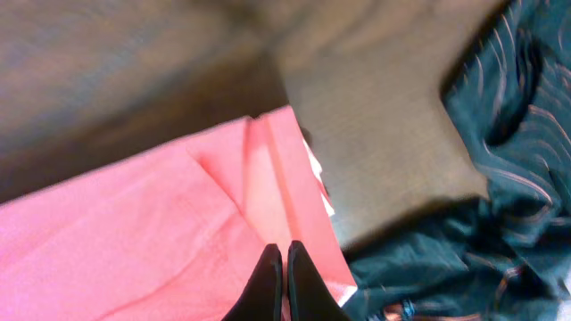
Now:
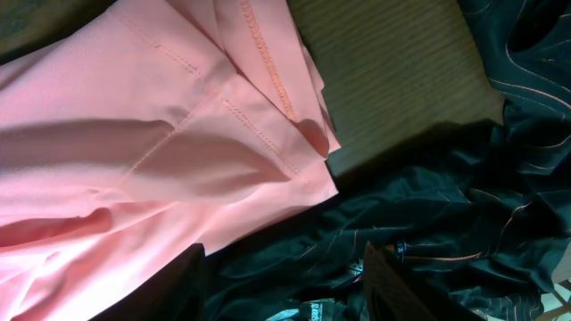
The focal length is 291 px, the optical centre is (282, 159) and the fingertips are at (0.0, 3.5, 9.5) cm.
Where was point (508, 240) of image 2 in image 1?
[503, 301]
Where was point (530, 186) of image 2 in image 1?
[516, 253]
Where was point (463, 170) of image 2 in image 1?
[458, 238]
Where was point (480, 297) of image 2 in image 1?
out of view
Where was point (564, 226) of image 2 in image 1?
[550, 289]
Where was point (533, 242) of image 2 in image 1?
[526, 304]
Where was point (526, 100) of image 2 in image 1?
[504, 180]
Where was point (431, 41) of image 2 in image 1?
[425, 134]
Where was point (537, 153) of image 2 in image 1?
[518, 225]
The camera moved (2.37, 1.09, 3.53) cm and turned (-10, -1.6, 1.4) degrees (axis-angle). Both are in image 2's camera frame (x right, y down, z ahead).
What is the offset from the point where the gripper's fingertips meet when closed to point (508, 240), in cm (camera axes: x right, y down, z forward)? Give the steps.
Match in image 1: (503, 301)
Lens distortion: small
Without the rotation = (503, 301) rotated by (10, 1.6, -1.4) degrees = (504, 240)
Disparity in x = 504 − 508 = -4 px, too small to triangulate
Depth by eye ≈ 23.1 cm
Right of the camera ≈ 18.2 cm
Down from the camera ≈ 6.5 cm
Offset = (right, down, depth) − fingertips = (18.2, 6.5, 23.1) − (0.0, 3.5, 9.5) = (18.2, 3.0, 13.6) cm
Is that point where the fingertips would close? no
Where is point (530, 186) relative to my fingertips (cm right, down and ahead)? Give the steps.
Match in image 1: (516, 253)
Lens distortion: small
Without the rotation = (516, 253) rotated by (10, 1.6, -1.4) degrees = (522, 195)
Disparity in y = 195 − 186 = 9 px, too small to triangulate
Depth by eye ≈ 19.7 cm
Right of the camera ≈ 17.0 cm
Down from the camera ≈ 1.9 cm
Offset = (right, down, depth) − fingertips = (17.0, 1.9, 19.7) − (0.0, 3.5, 9.5) = (17.0, -1.6, 10.2) cm
Is that point where the fingertips would close? no
